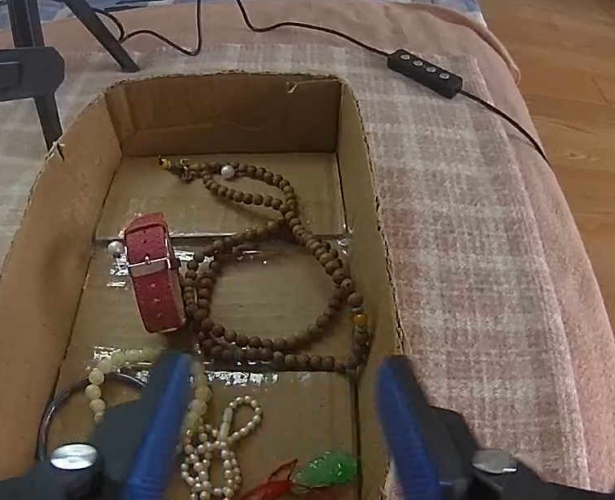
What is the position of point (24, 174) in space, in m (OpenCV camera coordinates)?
(-0.217, -0.057, 0.342)

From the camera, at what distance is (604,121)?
92.4 cm

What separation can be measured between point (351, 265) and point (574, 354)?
0.469 feet

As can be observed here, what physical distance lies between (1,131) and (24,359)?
26.6 cm

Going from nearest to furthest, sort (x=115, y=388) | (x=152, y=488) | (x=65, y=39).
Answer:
(x=152, y=488) < (x=115, y=388) < (x=65, y=39)

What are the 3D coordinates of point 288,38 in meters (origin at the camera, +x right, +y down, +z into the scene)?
(-0.016, -0.203, 0.455)

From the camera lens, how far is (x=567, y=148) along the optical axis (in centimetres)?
86.1

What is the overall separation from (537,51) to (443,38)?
0.820 meters

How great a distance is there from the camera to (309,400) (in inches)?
9.12

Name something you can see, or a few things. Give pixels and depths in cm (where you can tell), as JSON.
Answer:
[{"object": "green pendant", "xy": [328, 469], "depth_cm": 20.6}, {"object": "open cardboard box", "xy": [11, 284], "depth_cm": 21.0}, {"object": "pearl strand", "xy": [220, 448]}]

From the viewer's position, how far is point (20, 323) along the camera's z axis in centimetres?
21.4

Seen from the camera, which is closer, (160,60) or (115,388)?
(115,388)

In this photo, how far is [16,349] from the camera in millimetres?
207

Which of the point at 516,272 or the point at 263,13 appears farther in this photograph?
the point at 263,13

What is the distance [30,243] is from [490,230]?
0.266 meters

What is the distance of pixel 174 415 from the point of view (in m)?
0.095

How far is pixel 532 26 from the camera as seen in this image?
46.60 inches

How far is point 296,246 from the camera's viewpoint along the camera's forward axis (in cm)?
29.0
